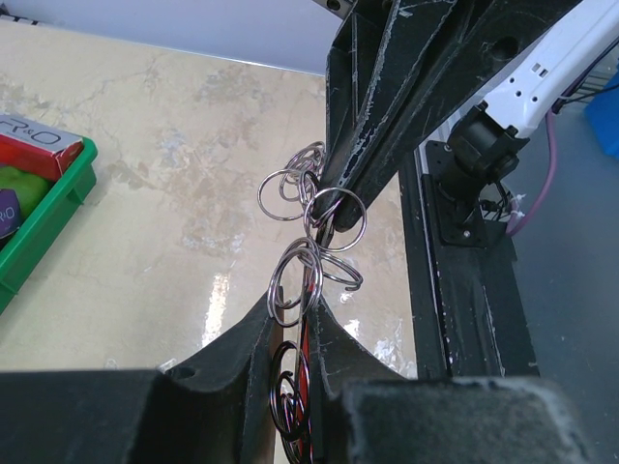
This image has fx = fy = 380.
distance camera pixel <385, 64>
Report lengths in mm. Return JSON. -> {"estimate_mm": 115}
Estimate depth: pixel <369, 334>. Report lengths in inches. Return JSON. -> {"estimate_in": 17.6}
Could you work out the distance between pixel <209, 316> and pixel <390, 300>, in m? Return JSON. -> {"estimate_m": 0.220}
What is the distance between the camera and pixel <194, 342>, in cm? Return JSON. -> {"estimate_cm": 40.8}
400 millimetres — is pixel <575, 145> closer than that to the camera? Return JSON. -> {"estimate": false}
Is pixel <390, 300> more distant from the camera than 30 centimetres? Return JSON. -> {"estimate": true}
